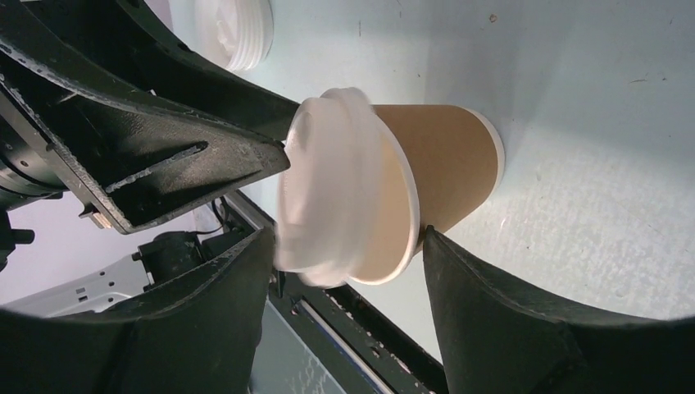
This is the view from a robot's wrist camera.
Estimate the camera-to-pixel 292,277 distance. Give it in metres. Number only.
0.464
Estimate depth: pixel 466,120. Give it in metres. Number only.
0.183
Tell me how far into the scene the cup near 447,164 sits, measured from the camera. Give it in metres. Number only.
0.154
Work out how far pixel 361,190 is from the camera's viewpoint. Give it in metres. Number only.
0.134
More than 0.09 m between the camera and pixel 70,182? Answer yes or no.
Yes
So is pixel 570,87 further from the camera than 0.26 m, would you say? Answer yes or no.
No
